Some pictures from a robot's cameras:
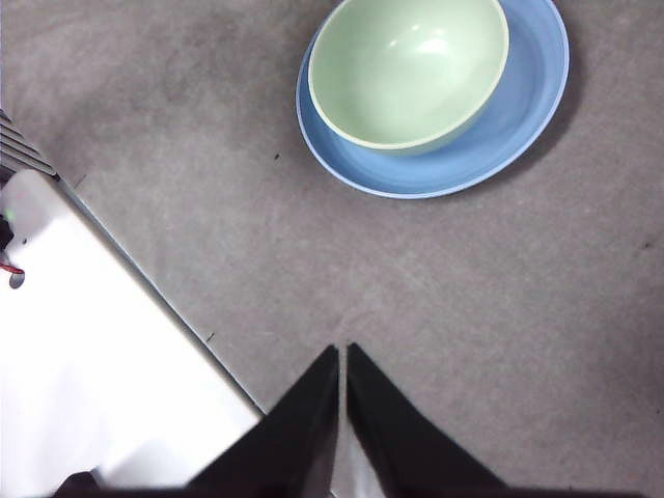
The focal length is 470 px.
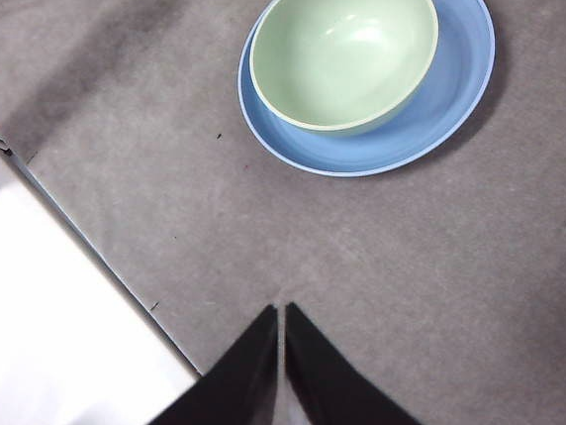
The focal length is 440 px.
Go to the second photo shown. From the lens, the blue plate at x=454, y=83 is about 34 centimetres away.
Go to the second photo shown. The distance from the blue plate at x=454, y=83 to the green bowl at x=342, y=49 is 10 centimetres.
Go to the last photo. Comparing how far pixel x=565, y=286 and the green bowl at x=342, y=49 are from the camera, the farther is the green bowl at x=342, y=49.
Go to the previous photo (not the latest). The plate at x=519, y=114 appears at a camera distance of 33 centimetres.
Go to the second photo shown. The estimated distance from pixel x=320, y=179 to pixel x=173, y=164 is 14 centimetres.
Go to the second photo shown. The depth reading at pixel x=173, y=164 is 41 centimetres.
